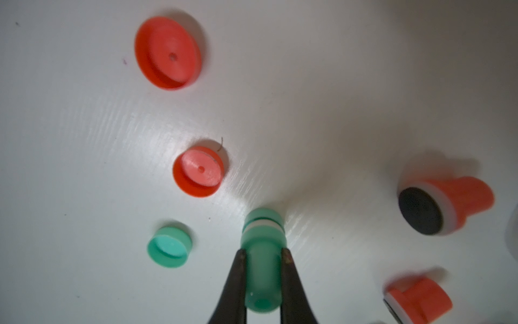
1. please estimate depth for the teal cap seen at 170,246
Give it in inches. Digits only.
4.7
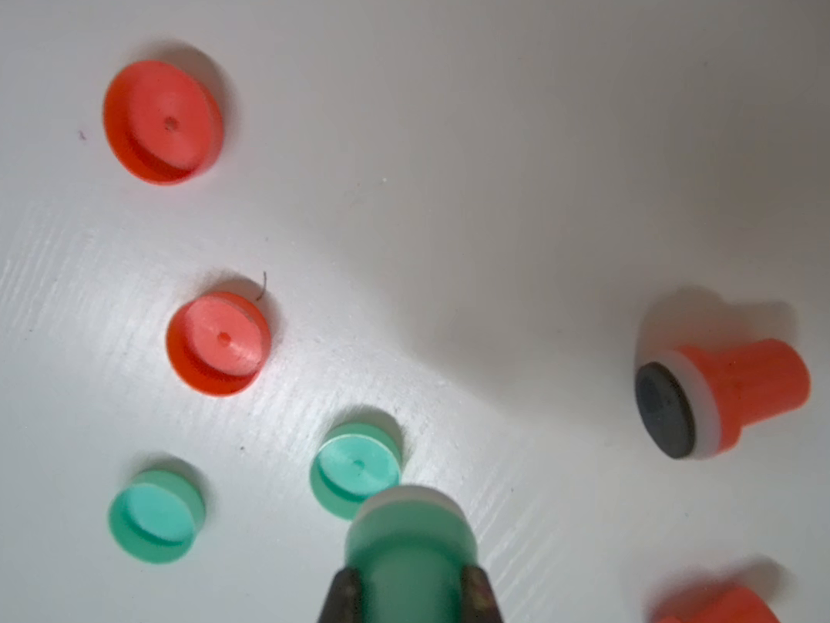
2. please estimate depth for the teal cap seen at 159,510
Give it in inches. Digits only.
6.2
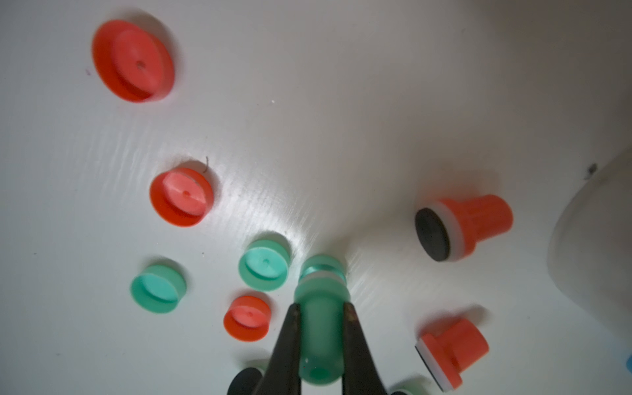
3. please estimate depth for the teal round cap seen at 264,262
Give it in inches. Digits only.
4.7
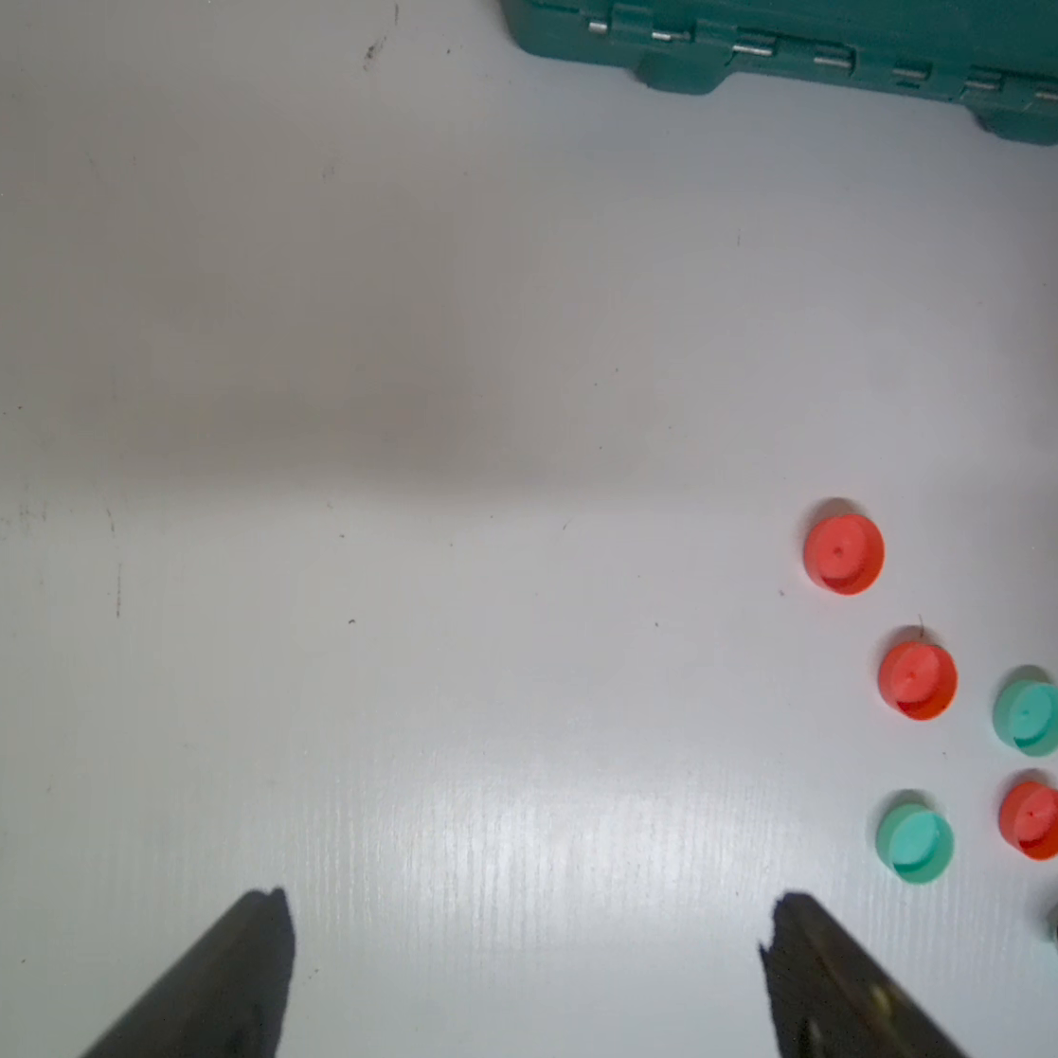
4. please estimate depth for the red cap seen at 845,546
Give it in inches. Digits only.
8.8
